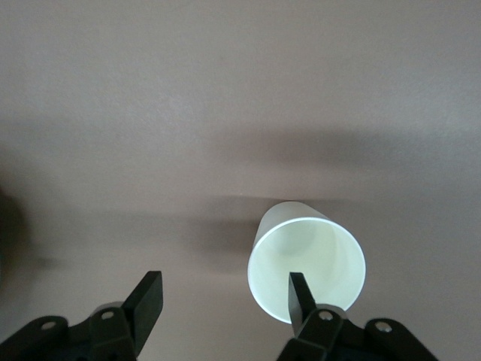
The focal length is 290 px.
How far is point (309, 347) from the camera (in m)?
0.09
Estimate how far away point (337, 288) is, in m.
0.21
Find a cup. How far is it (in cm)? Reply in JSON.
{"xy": [297, 240], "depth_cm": 27.0}
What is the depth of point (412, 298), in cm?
28.2
